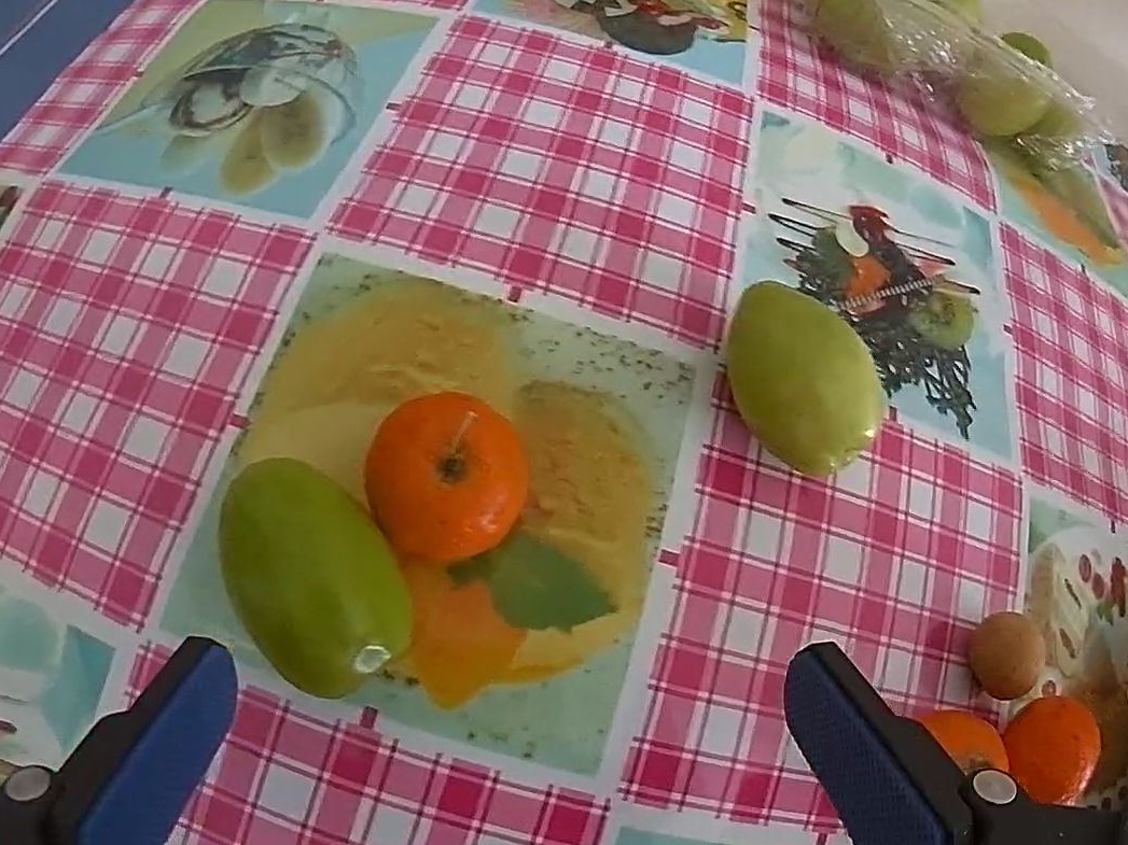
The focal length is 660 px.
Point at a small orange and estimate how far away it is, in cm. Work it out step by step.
Location: (448, 470)
Endpoints: (419, 398), (472, 556)
Apparent span = √((472 - 419)² + (556 - 398)²) = 167 px
True span ≈ 3.6 cm
Distance from the camera = focal length × true span / apparent span = 660 × 3.6 / 167 = 14.2 cm
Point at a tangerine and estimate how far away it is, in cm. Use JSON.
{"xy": [969, 737], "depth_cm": 12.3}
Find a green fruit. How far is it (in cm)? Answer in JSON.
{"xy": [317, 587], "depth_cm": 12.4}
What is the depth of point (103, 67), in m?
0.213
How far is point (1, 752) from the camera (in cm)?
12.7
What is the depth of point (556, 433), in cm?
17.2
